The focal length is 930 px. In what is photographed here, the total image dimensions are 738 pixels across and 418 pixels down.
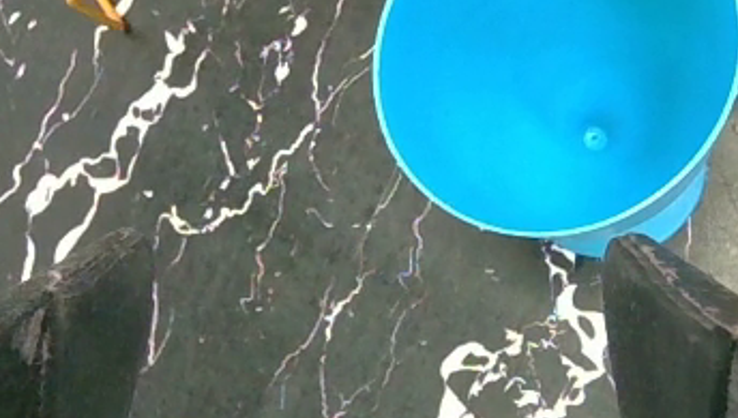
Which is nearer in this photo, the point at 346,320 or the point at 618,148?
the point at 618,148

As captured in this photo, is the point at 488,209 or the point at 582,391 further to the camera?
the point at 582,391

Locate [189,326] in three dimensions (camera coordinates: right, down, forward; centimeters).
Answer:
(-7.6, 5.0, 41.1)

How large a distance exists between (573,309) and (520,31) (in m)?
0.134

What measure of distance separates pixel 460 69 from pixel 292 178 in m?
0.164

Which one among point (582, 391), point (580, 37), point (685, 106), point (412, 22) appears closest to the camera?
point (412, 22)

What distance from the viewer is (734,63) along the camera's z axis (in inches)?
7.54

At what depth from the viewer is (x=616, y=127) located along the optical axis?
0.303m

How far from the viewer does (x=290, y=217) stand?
0.401 metres

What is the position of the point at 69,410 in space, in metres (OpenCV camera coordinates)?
(-0.036, 0.024, 0.117)

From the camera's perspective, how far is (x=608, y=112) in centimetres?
30.4

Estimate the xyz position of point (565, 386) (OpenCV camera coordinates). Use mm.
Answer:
(75, 67, 354)

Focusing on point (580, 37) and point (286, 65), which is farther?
point (286, 65)

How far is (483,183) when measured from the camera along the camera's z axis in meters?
0.246

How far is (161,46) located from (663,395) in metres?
0.358

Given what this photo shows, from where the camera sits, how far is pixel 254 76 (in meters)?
0.415

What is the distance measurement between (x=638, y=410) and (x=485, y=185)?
0.123 m

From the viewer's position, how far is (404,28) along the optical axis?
22.1 cm

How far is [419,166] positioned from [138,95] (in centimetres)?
25.2

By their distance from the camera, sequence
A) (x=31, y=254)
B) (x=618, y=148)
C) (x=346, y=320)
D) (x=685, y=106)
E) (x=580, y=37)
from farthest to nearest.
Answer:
(x=31, y=254) > (x=346, y=320) > (x=618, y=148) > (x=580, y=37) > (x=685, y=106)

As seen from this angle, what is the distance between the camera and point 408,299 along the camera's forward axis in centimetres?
37.9

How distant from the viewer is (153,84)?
0.431 meters
